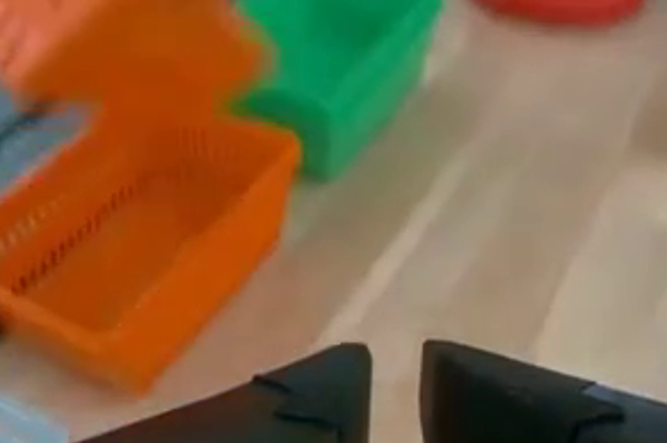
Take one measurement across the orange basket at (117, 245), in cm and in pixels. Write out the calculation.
Real span ~ 11.6 cm
Opposite edges: (58, 154), (223, 301)
Span in pixels = sqrt((223 - 58)**2 + (301 - 154)**2) = 221 px
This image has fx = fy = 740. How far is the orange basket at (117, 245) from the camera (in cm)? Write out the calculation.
Distance = focal length * real span / span in pixels = 740 * 11.6 / 221 = 38.8 cm
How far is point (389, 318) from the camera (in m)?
0.39
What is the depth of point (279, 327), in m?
0.39
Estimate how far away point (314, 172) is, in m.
0.46
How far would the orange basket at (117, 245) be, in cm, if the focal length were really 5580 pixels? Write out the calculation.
Distance = focal length * real span / span in pixels = 5580 * 11.6 / 221 = 292.9 cm
